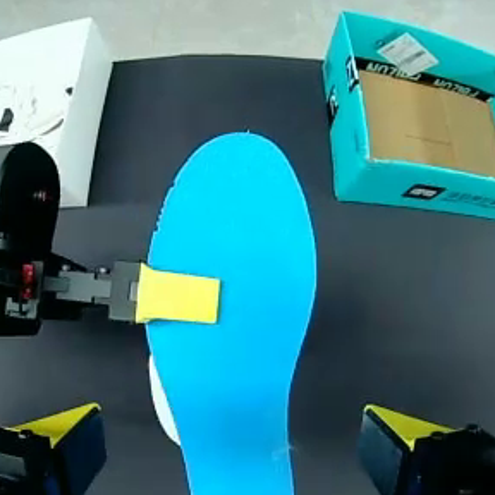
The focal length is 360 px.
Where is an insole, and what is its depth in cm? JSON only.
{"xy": [232, 219], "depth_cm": 18.6}
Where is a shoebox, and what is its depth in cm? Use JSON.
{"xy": [439, 128], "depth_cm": 57.0}
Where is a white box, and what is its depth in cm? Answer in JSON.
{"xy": [67, 54], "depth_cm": 50.2}
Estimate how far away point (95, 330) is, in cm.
53.4
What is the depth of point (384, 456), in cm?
8.5
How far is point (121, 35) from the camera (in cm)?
145.8
